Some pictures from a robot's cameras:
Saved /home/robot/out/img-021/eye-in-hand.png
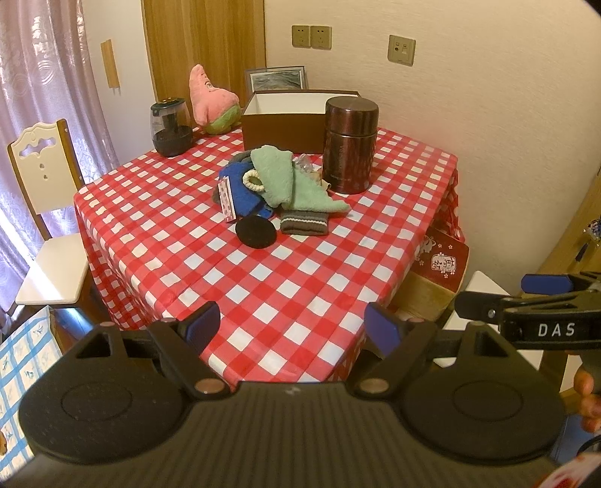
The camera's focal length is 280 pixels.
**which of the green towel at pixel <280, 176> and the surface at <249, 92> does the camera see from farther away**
surface at <249, 92>

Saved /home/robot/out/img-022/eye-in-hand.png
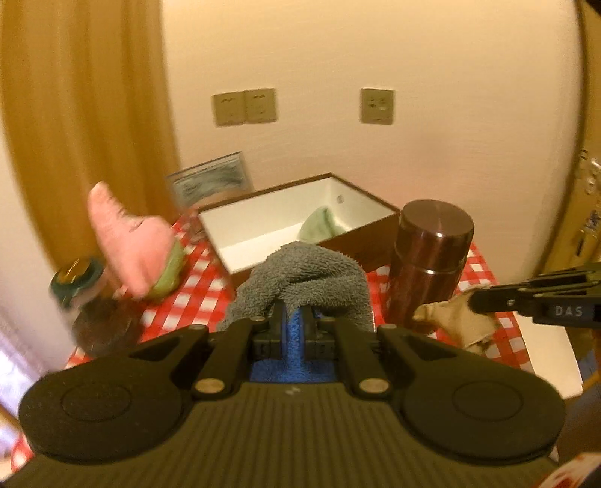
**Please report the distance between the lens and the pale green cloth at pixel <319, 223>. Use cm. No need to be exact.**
58

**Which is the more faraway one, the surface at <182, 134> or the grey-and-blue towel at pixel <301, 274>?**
surface at <182, 134>

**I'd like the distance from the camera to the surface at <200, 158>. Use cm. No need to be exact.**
77

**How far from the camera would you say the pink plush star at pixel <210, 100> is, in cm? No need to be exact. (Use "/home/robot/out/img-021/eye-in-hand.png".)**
75

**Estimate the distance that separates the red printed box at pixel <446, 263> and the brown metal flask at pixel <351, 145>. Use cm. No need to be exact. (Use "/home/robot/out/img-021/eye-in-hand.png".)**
49

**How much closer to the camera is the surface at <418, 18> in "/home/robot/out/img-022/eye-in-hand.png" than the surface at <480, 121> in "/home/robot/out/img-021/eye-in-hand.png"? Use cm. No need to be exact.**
17

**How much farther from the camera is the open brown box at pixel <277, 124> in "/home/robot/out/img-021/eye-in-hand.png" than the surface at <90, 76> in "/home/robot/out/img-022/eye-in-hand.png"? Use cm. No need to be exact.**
29

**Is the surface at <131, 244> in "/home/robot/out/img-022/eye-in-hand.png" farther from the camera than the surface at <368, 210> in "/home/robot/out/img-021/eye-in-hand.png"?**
No

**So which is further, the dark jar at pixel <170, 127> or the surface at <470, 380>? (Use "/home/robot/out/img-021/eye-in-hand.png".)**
dark jar at pixel <170, 127>

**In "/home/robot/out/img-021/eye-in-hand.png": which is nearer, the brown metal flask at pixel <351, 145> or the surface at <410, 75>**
brown metal flask at pixel <351, 145>

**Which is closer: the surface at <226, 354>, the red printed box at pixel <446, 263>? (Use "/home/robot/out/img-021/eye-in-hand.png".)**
surface at <226, 354>

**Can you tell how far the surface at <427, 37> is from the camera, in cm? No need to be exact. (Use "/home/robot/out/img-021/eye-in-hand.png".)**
59

